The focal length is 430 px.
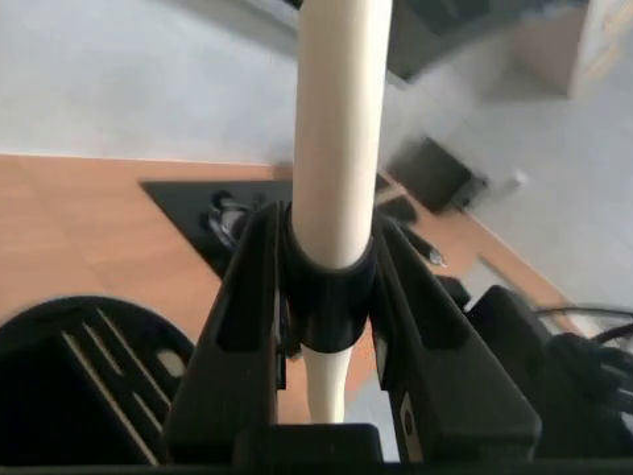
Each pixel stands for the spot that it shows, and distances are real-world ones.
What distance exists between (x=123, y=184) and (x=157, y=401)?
54.3cm

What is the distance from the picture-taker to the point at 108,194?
0.634 metres

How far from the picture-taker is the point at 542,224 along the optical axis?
1.556 meters

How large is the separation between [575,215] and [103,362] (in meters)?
1.638

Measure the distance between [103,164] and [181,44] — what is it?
0.234m

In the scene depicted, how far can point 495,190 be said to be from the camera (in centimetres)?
160.9

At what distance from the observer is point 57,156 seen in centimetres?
62.2

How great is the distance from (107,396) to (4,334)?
5.7 cm

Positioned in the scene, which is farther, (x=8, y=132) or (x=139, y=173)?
(x=139, y=173)

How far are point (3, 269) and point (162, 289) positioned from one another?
0.602 ft

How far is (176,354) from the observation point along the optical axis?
25.1 centimetres

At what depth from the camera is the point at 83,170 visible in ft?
2.095

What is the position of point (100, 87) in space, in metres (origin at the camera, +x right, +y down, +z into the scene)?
(-0.334, -0.232, 0.643)

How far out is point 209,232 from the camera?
0.728m

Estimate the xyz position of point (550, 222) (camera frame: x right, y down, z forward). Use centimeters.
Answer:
(81.6, -5.3, 154.6)

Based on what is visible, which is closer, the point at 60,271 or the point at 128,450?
the point at 128,450

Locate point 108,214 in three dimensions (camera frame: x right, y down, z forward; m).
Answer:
(-0.301, -0.034, 0.602)

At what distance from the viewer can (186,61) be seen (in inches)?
27.91

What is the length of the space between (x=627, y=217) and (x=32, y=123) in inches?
64.72

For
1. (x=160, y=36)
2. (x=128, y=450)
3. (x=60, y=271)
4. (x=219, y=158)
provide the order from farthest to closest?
(x=219, y=158)
(x=160, y=36)
(x=60, y=271)
(x=128, y=450)

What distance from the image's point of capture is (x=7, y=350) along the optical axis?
0.625 feet

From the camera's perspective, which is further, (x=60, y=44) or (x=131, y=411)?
(x=60, y=44)

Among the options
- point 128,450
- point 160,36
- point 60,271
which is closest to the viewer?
point 128,450
